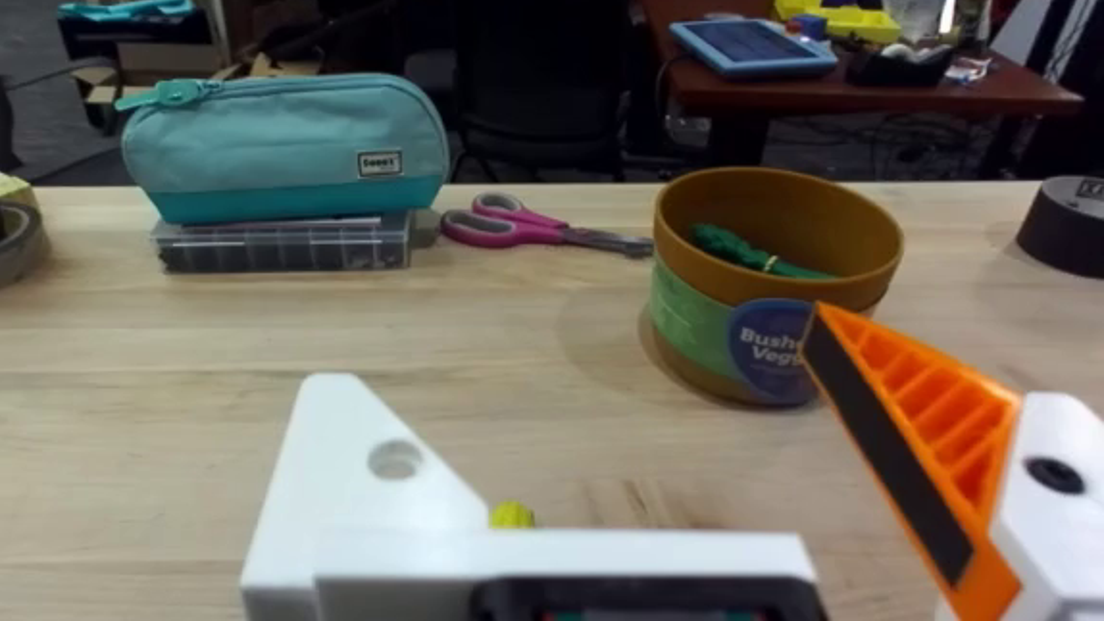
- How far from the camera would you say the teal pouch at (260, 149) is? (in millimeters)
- ~522 mm
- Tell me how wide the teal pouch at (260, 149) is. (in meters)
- ~0.105 m
